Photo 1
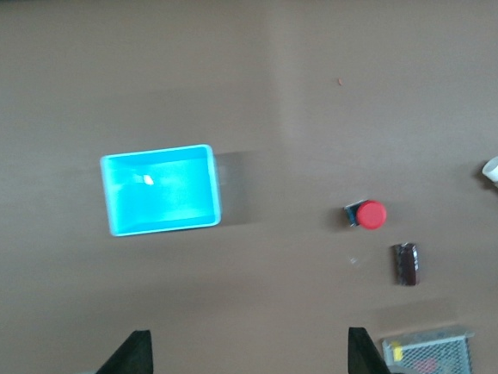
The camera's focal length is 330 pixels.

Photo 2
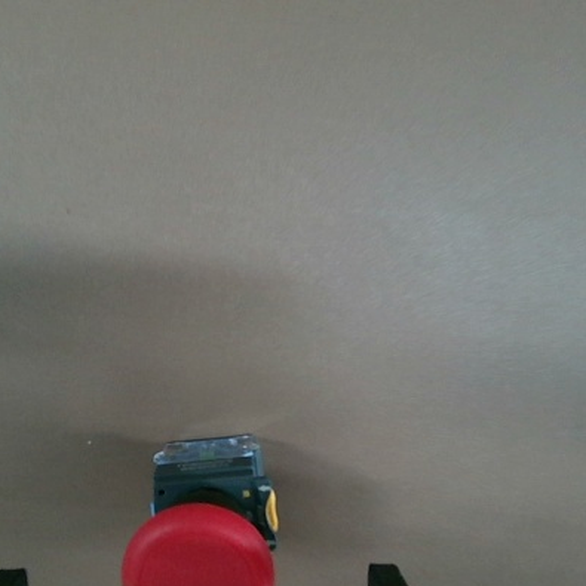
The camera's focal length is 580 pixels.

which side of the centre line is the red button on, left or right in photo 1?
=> right
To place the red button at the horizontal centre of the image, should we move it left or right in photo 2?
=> right
